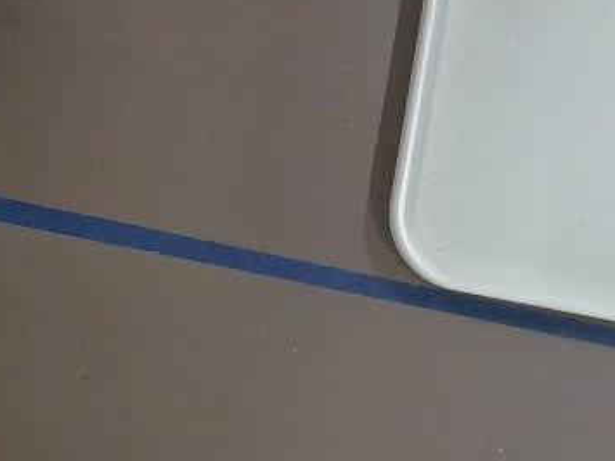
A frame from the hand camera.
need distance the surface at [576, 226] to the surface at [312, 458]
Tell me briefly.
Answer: As the crow flies, the surface at [576, 226] to the surface at [312, 458] is 17.0 centimetres.
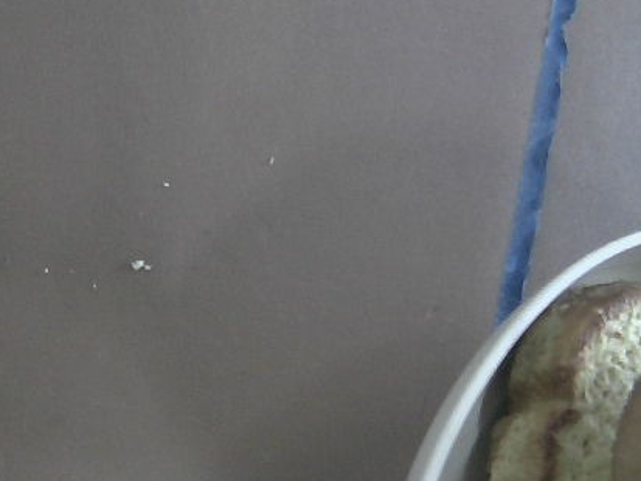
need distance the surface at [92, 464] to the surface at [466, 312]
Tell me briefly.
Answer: As the crow flies, the surface at [92, 464] to the surface at [466, 312] is 12.9 centimetres.
